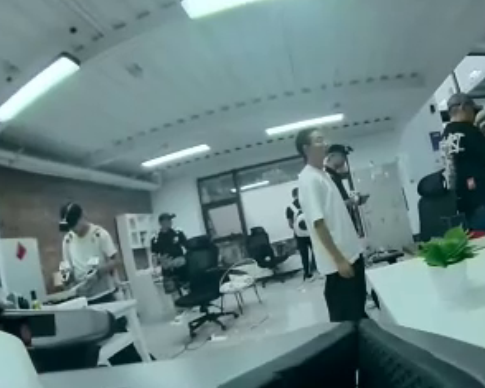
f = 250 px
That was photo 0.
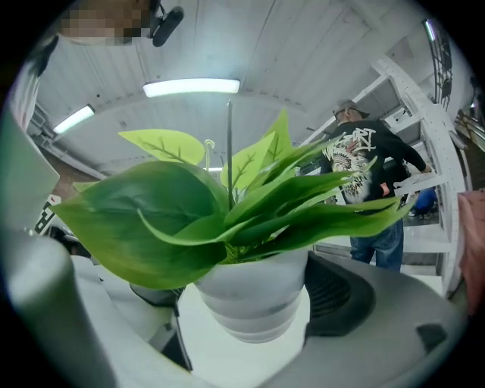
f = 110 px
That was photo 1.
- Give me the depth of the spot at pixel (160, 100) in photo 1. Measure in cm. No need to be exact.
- Estimated at 149 cm.
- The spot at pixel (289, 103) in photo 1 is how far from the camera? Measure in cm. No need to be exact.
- That's 192 cm.
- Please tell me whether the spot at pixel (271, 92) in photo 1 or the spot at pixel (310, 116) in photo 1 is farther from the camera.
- The spot at pixel (310, 116) in photo 1, I'd say.
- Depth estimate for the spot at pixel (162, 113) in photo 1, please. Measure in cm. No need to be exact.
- Close to 176 cm.
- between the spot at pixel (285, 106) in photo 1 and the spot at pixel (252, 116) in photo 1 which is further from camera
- The spot at pixel (252, 116) in photo 1 lies farther out.
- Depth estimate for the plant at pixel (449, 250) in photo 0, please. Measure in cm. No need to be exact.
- Looks like 45 cm.
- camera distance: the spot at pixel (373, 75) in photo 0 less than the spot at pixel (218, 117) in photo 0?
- Yes.
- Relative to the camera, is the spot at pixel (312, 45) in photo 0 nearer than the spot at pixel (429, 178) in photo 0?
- No.
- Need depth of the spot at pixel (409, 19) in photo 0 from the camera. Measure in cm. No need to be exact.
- Around 207 cm.
